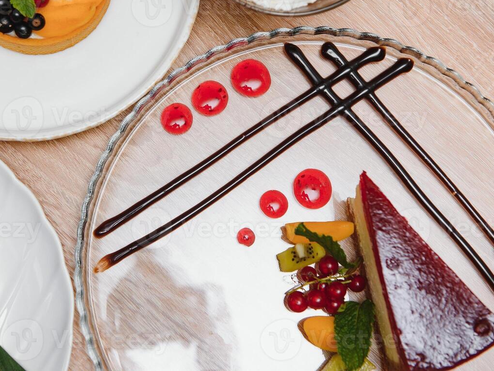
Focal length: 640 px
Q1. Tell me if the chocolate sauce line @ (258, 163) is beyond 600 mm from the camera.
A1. no

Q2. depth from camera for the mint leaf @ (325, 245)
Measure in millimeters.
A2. 351 mm from the camera.

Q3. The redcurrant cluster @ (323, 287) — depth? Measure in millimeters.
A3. The camera is 362 mm from the redcurrant cluster @ (323, 287).

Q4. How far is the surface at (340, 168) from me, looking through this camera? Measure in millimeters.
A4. About 374 mm from the camera.

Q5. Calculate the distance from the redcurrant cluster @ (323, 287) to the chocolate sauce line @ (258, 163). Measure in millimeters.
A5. approx 78 mm

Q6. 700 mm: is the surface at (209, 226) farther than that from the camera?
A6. no

